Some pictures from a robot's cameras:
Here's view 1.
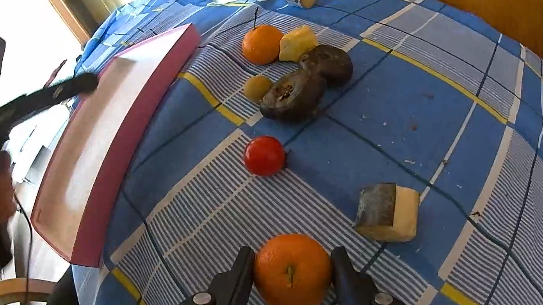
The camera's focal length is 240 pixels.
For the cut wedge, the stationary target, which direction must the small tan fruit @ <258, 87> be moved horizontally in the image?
right
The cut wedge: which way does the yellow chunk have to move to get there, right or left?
right
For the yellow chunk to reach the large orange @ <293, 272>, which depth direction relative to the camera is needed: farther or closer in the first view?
closer
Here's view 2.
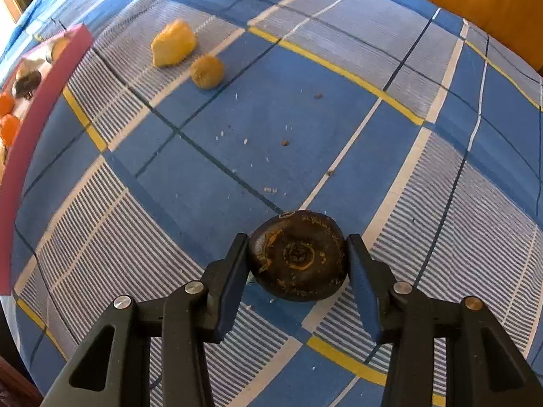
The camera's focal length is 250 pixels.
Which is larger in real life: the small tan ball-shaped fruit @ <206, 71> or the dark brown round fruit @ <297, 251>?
the dark brown round fruit
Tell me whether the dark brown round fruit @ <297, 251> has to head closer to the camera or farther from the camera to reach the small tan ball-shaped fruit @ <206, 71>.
farther
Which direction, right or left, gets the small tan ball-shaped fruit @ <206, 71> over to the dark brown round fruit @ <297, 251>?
right
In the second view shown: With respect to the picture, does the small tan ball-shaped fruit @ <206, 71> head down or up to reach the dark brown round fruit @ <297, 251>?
down
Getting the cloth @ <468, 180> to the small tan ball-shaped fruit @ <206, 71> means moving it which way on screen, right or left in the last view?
left
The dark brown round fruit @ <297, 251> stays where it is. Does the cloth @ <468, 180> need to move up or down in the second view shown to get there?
down
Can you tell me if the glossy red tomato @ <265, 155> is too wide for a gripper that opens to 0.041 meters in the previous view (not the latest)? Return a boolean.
false
